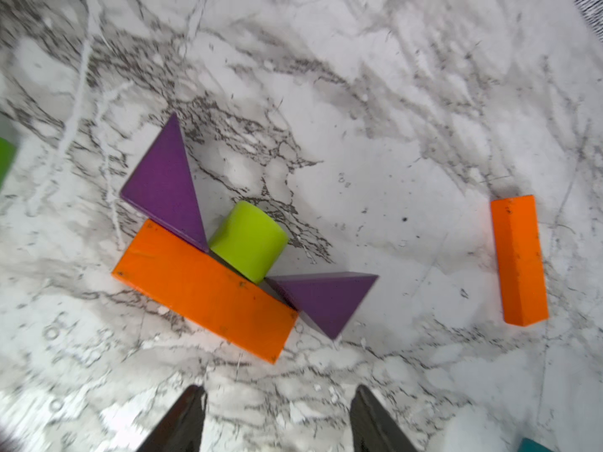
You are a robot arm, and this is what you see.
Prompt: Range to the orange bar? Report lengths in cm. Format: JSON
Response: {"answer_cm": 13.8}

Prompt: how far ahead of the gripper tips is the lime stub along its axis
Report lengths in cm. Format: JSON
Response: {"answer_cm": 6.6}

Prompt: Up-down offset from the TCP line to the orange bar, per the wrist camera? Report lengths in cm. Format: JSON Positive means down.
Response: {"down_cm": -0.8}

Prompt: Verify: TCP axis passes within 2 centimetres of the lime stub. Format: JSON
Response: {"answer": false}

